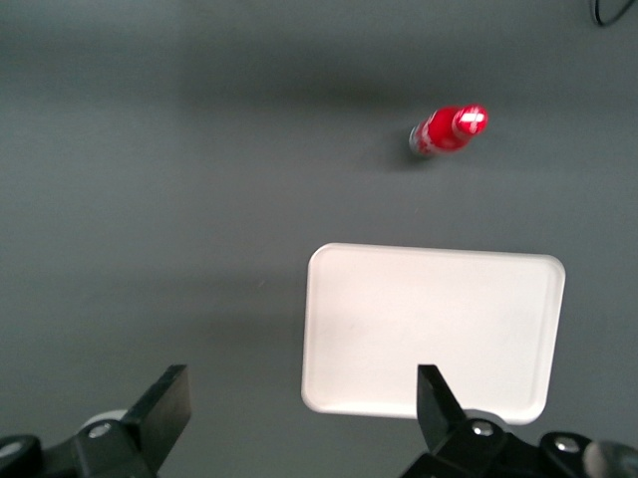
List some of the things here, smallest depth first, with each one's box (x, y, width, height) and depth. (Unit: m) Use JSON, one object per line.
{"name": "red bottle", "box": [410, 105, 78, 50], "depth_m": 0.395}
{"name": "white rectangular tray", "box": [302, 244, 263, 180], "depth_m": 0.582}

